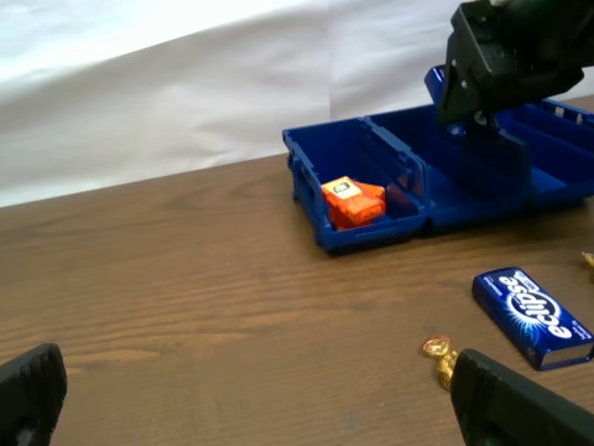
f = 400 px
1. Point 26,335 and point 585,359: which is further from the camera? Use a full sentence.
For point 26,335 versus point 585,359, the deeper object is point 26,335.
2. Depth to point 86,129, please. In millimetres, please. Use a full sentence.
The distance between the lens and point 86,129 is 542 mm.
3. How far does the camera sit from point 116,88 (millimetres)? Use a full sentence.
As far as I can tell, point 116,88 is 525 mm from the camera.
4. Depth difference? point 241,265 vs. point 177,425. In millimetres, please. Use a full sentence.
The extra depth of point 241,265 over point 177,425 is 143 mm.
5. Along the viewing direction, how far away is point 26,181 (millimetres)? Use a full sentence.
The distance from the camera to point 26,181 comes out to 559 mm.
